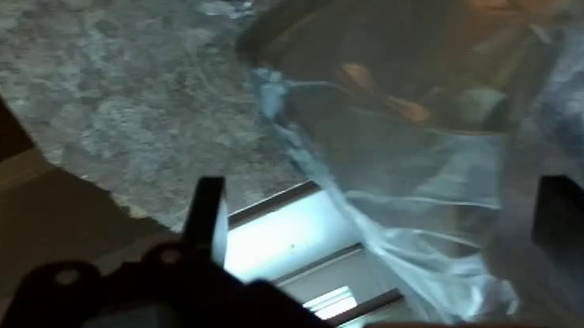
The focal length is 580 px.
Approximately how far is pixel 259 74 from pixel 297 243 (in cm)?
40.4

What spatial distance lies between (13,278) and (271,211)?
1.280ft

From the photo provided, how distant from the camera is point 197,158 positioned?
48.7 cm

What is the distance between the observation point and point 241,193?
0.518m

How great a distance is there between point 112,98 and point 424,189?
306 millimetres

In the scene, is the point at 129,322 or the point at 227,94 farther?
the point at 227,94

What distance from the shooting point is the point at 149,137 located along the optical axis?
0.466 meters

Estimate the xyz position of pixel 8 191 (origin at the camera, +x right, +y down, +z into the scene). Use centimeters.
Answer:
(-50.0, 4.8, 101.0)

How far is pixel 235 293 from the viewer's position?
0.097 metres

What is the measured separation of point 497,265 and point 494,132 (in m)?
0.054

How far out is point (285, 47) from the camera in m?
0.225

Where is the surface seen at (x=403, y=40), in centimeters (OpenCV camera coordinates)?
(3.8, -4.3, 19.6)

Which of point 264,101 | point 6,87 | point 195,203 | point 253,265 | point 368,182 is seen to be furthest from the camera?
point 253,265

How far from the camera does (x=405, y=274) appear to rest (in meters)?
0.241

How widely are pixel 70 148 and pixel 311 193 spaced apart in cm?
24.1

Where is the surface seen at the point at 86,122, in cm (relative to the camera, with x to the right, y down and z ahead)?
(-16.1, -3.3, 44.8)

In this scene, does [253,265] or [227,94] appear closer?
[227,94]

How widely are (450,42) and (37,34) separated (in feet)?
1.061

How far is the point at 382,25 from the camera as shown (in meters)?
0.200

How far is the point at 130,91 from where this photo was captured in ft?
1.452

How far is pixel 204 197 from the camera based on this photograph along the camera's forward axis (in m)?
0.142

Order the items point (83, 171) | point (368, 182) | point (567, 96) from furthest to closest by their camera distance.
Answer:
point (83, 171), point (567, 96), point (368, 182)
